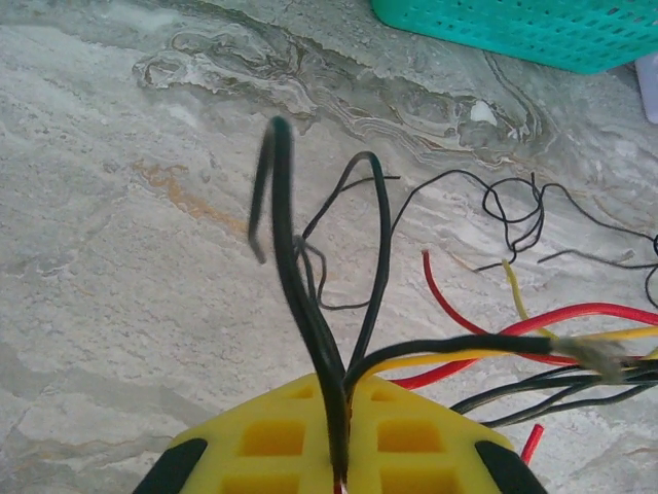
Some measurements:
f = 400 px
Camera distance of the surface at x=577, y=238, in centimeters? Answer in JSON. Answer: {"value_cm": 28.5}
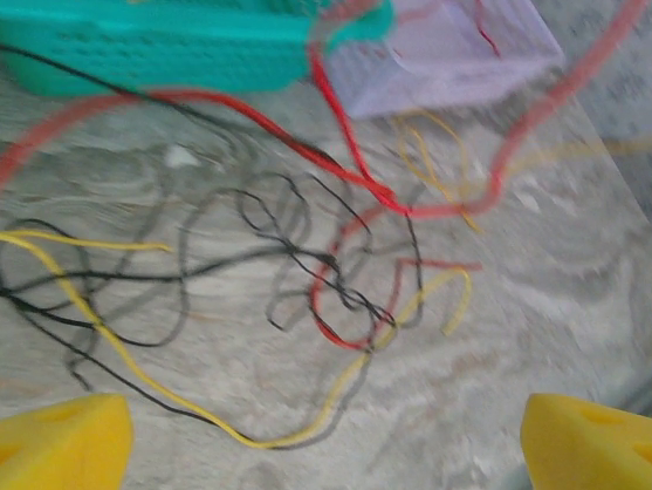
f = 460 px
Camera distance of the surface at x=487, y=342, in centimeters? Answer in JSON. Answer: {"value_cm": 38.3}
